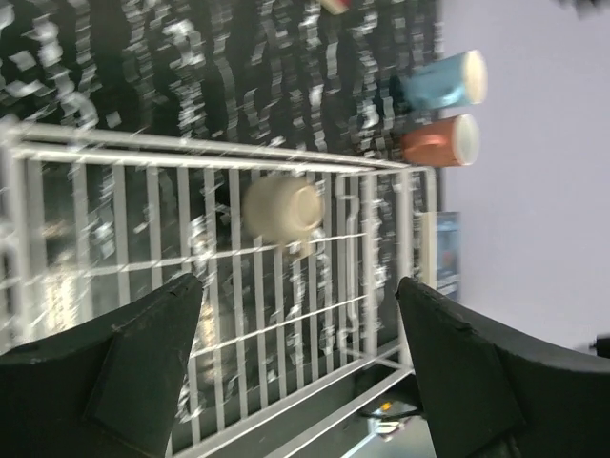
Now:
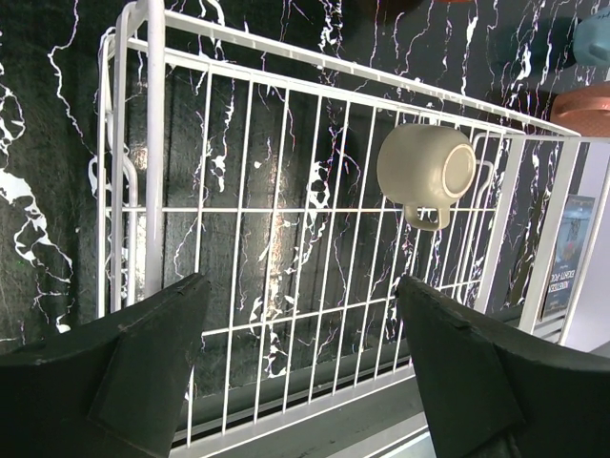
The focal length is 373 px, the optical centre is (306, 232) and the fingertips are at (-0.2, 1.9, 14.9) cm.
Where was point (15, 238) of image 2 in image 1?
out of view
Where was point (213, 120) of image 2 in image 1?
[92, 198]
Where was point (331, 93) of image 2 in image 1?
[194, 164]
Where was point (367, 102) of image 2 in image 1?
[228, 166]
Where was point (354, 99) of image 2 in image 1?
[216, 166]
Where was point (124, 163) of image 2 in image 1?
[5, 242]
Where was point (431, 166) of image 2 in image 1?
[282, 208]
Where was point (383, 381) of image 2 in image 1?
[289, 400]
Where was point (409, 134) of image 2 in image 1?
[267, 185]
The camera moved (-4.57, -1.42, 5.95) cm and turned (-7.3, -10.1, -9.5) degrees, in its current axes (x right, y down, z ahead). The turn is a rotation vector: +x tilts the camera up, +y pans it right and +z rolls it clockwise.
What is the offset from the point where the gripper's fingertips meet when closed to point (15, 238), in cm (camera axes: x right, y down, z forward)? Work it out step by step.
Same point in image 1: out of view, so can't triangulate
Depth by eye ≈ 21.4 cm
Right of the camera ≈ -16.9 cm
Down from the camera ≈ 0.3 cm
From the fingertips = (right, down, depth) − fingertips = (-16.9, 0.3, 21.4) − (-0.2, 1.9, 14.9) = (-16.7, -1.6, 6.5) cm
Between the fingers? no
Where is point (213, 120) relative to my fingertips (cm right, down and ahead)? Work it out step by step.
Same point in image 1: (92, 198)
Lens distortion: small, but the parallax is too slight for a reliable depth
Depth by eye ≈ 26.3 cm
Right of the camera = (x − centre x) × depth / focal length = (213 − 306) × 26.3 / 373 = -6.6 cm
Down from the camera = (y − centre y) × depth / focal length = (120 − 232) × 26.3 / 373 = -7.9 cm
From the fingertips = (right, down, depth) − fingertips = (-6.6, -7.9, 26.3) − (-0.2, 1.9, 14.9) = (-6.4, -9.8, 11.4) cm
Between the fingers? no
